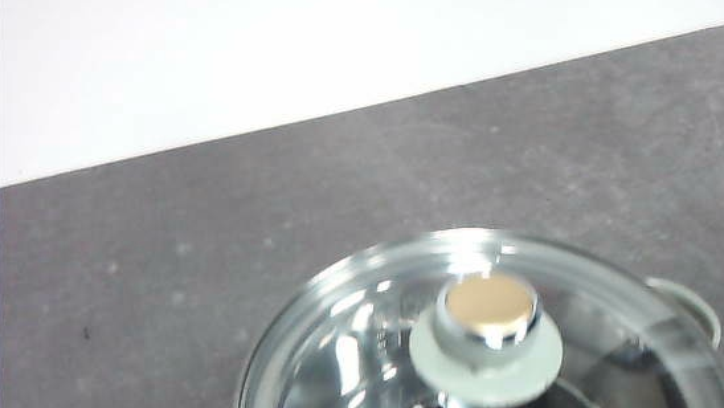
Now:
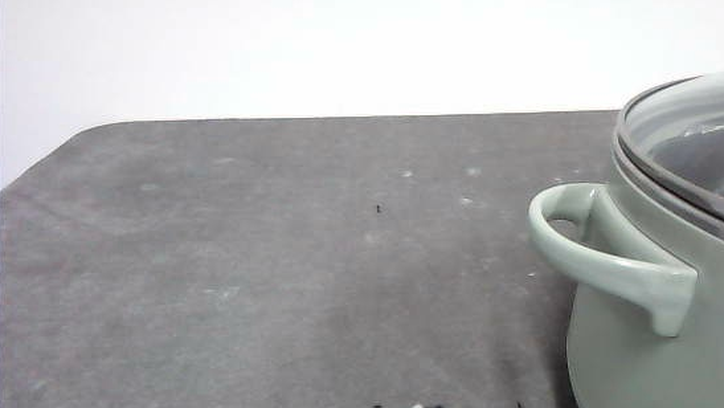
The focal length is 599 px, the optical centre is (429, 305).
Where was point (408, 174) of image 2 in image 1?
[113, 267]
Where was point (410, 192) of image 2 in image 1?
[119, 298]
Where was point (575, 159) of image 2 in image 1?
[283, 210]
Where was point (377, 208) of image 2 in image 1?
[85, 333]
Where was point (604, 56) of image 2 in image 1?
[295, 65]
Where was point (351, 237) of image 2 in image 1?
[61, 386]
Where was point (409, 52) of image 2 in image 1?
[82, 98]
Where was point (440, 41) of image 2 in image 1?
[113, 82]
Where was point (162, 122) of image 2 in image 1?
out of view
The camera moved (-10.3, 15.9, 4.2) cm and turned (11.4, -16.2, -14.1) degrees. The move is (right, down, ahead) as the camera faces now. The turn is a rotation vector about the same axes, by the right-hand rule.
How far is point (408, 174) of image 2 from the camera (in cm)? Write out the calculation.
Same point in image 1: (113, 267)
Lens distortion: small
With the camera's turn undone = (113, 267) rotated by (-11.4, 16.2, 14.1) degrees = (308, 335)
Shift in y = 335 - 174 = 161 px
Pixels from centre = 335 - 305 = 30 px
Depth = (focal length · move down - pixels from centre · move ahead) / shift = (599 · 15.9 - 30 · 4.2) / 161 = (9524.1 - 126) / 161 = 9398.1 / 161 = 58.4 cm
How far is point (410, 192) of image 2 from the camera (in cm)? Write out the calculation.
Same point in image 1: (119, 298)
Lens distortion: small
With the camera's turn undone = (119, 298) rotated by (-11.4, 16.2, 14.1) degrees = (304, 363)
Shift in y = 363 - 192 = 171 px
Pixels from centre = 363 - 305 = 58 px
Depth = (focal length · move down - pixels from centre · move ahead) / shift = (599 · 15.9 - 58 · 4.2) / 171 = (9524.1 - 243.6) / 171 = 9280.5 / 171 = 54.3 cm
